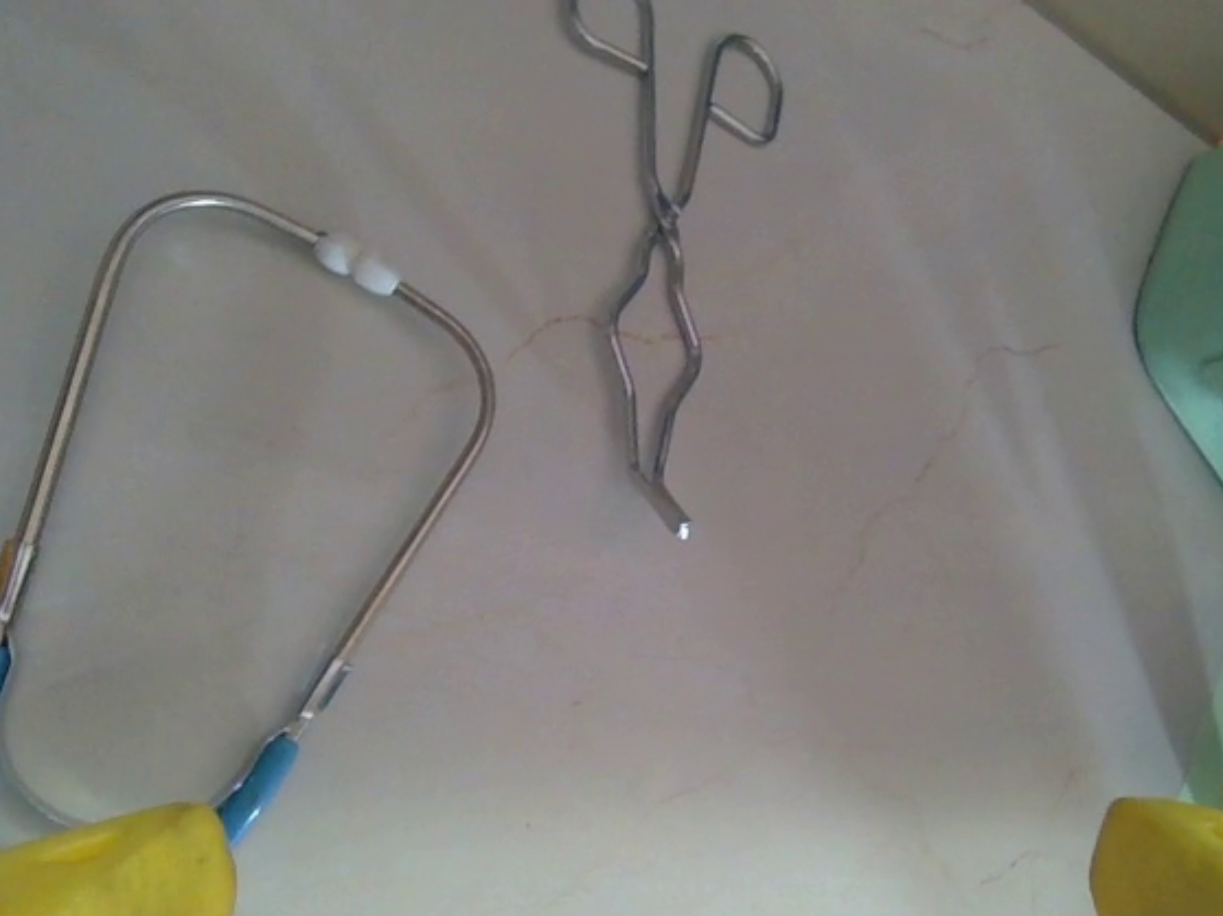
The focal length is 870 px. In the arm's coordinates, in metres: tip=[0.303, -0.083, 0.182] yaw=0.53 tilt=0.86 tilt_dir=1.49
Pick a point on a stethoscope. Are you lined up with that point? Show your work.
Stethoscope: pixel (266, 781)
Going straight down, the gripper lands at: (313, 774)
Offset right in the image ≈ -0.014 m
Offset up in the image ≈ -0.001 m
Image right, in the arm's axes = (cos(yaw), sin(yaw)) = (cos(0.53), sin(0.53)) = (0.863, 0.506)
Image up, in the arm's axes = (-sin(yaw), cos(yaw)) = (-0.506, 0.863)
Move = offset right · image right + offset up · image up = -0.014 · (0.863, 0.506) + (-0.001) · (-0.506, 0.863) = (-0.012, -0.008) m
Target = tip + move = (0.303, -0.083) + (-0.012, -0.008) = (0.291, -0.091) m
Distance to move = √((-0.012)² + (-0.008)²) = 0.014 m
Lined up (within 0.02 m)? 0.014 < 0.02, so yes
